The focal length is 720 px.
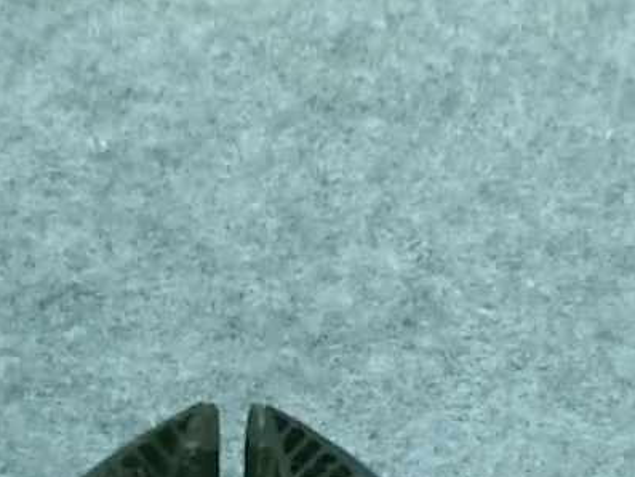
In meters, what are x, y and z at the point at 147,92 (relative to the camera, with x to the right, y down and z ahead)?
(-0.038, -0.033, 0.165)

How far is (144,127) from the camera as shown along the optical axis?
163mm

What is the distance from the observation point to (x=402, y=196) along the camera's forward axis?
0.174m

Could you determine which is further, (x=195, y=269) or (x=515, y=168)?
(x=515, y=168)

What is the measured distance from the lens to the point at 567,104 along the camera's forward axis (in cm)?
18.7

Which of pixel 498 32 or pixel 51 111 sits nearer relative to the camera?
pixel 51 111

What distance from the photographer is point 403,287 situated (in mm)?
172

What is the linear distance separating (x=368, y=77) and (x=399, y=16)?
17 mm

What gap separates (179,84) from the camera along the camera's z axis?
0.546ft

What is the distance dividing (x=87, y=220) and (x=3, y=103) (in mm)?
31

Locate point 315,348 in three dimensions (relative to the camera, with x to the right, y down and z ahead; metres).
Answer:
(0.000, 0.025, 0.165)

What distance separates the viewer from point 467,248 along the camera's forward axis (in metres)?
0.176

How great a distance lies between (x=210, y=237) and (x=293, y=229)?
1.9 cm

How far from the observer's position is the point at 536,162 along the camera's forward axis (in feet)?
0.602

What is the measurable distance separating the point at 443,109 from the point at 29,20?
3.84 inches

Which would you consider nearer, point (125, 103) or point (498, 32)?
point (125, 103)

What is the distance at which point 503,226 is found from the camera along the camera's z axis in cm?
17.9

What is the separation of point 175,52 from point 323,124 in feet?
0.124

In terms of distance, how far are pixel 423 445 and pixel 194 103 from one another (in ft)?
0.313

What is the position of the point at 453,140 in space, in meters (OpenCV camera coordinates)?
(0.033, -0.024, 0.179)

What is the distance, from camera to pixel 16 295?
0.152 m
